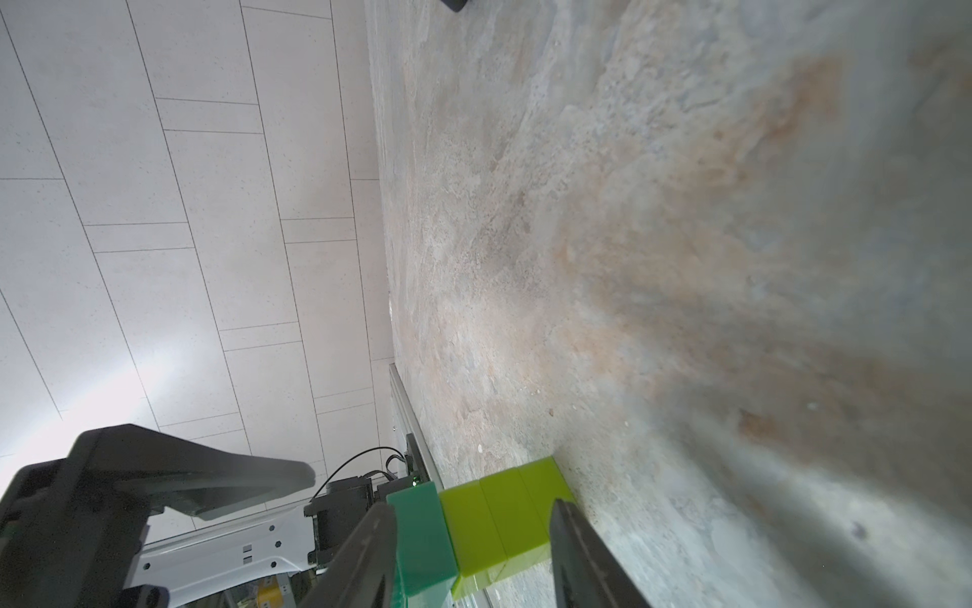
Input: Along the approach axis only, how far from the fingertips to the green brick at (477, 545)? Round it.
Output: Estimated 2 centimeters.
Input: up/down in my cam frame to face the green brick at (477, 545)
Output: In the picture, down.
